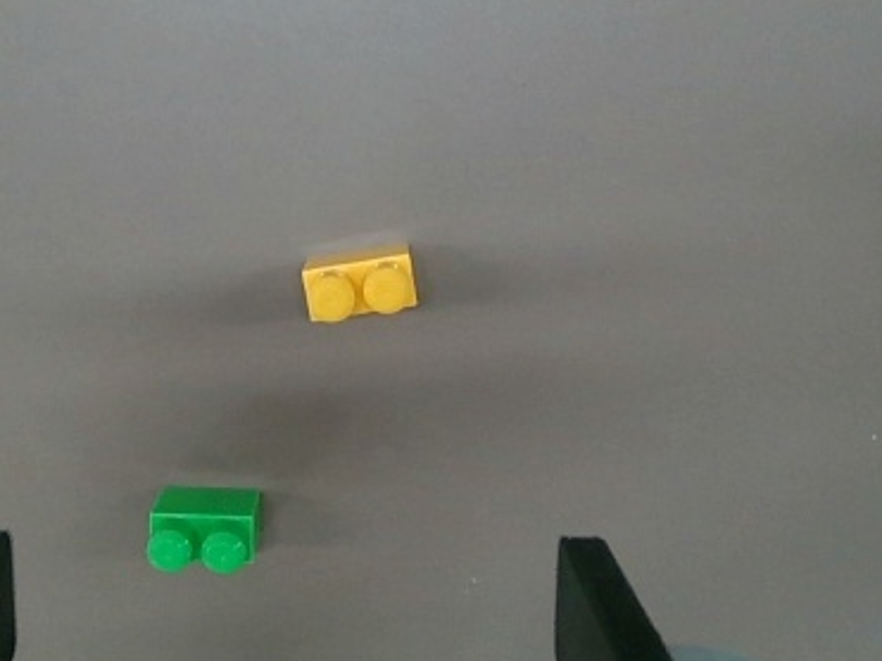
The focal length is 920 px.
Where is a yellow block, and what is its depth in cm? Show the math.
Position in the image: (348, 286)
Edge pixels: (304, 293), (412, 277)
Apparent size = sqrt((412 - 304)^2 + (293 - 277)^2) = 109 px
Actual size: about 6.1 cm
Distance from the camera = focal length * actual size / apparent size = 920 * 6.1 / 109 = 51.5 cm
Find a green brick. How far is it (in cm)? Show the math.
Position in the image: (210, 524)
Edge pixels: (150, 530), (257, 530)
Apparent size = 257 - 150 = 107 px
Actual size: about 6.3 cm
Distance from the camera = focal length * actual size / apparent size = 920 * 6.3 / 107 = 54.2 cm
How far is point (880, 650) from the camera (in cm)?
59.7
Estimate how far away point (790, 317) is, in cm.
56.4
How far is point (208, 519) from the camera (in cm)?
54.8
